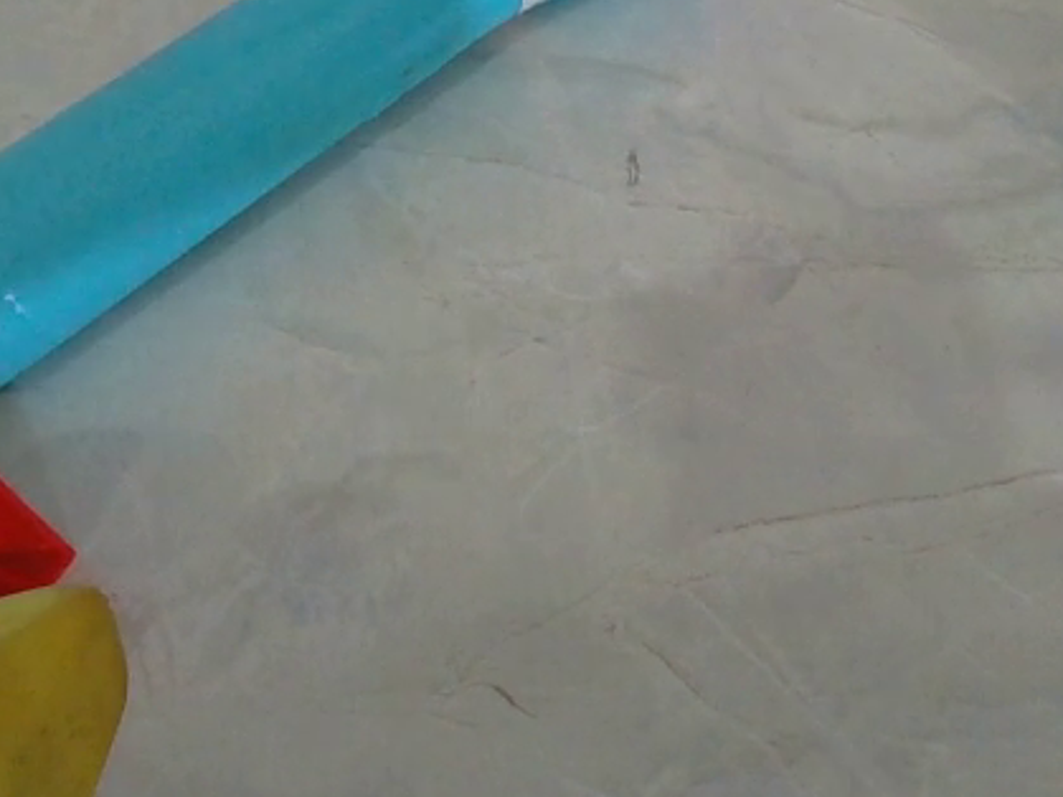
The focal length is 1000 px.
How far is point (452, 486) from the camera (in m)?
0.16
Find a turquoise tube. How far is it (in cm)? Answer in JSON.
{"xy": [270, 87], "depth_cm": 18.4}
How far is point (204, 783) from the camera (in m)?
0.14
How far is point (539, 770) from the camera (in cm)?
13.5
